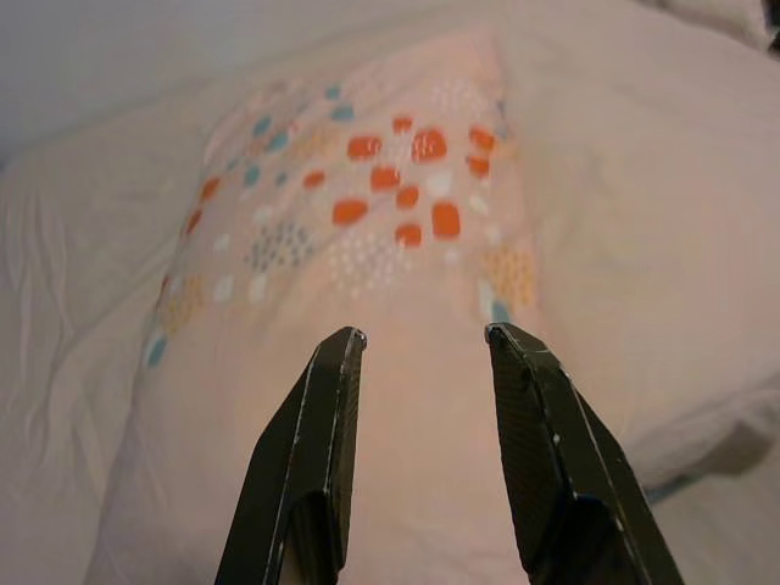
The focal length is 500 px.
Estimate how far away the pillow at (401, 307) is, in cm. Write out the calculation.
Actual span ≈ 33.1 cm
Endpoints: (156, 307), (536, 307)
Span in pixels = 536 - 156 = 380 px
Depth = focal length * actual span / span in pixels = 500 * 33.1 / 380 = 43.6 cm
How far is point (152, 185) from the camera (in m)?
0.767
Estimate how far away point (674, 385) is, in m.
0.436
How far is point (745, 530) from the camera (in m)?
0.806
